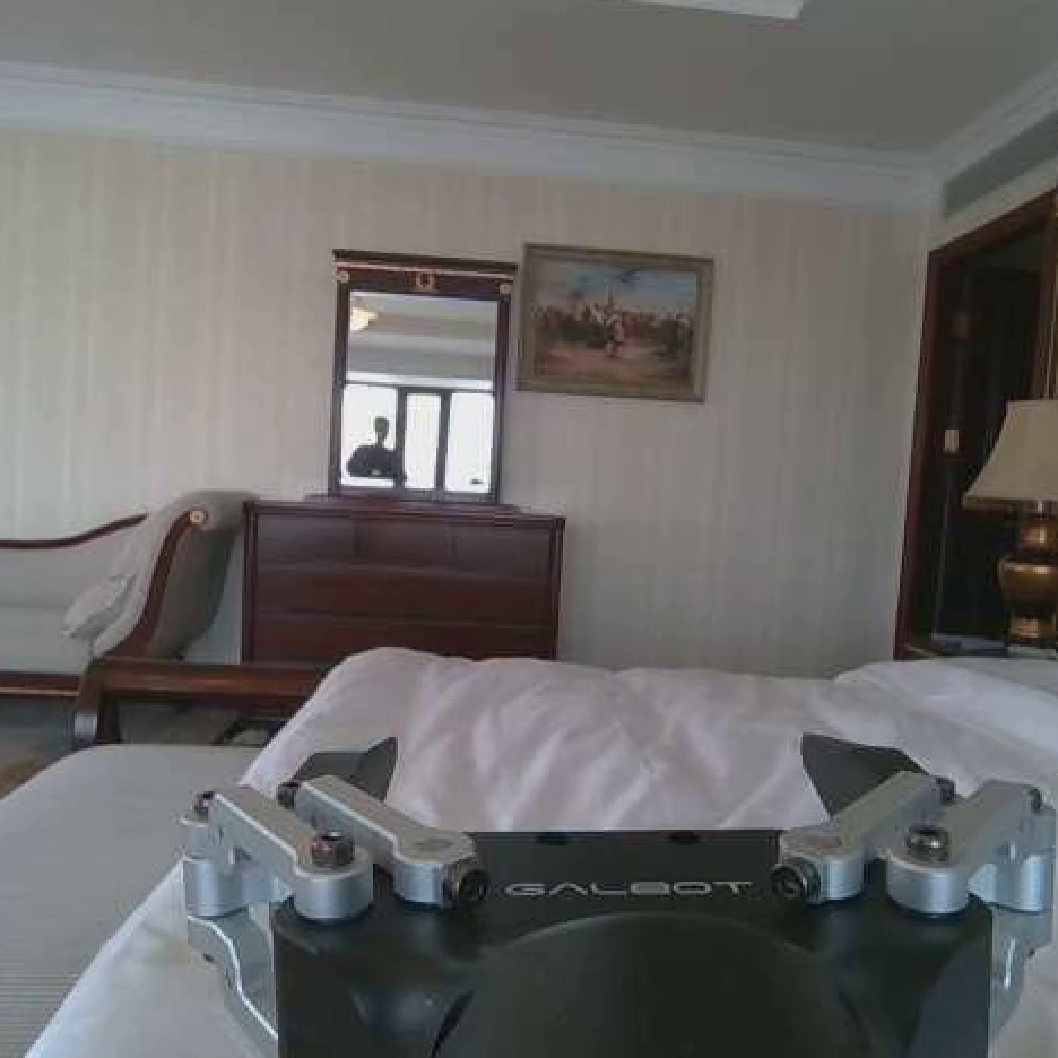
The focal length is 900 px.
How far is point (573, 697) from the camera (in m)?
1.486
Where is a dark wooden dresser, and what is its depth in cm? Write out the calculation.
Location: (347, 577)
Edges: (245, 580), (559, 580)
Size in the image = 559 - 245 = 314 px
Actual size ≈ 114.2 cm
Distance from the camera = focal length * actual size / size in the image = 900 * 114.2 / 314 = 327.3 cm
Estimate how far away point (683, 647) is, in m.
3.919
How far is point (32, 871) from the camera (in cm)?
113.1
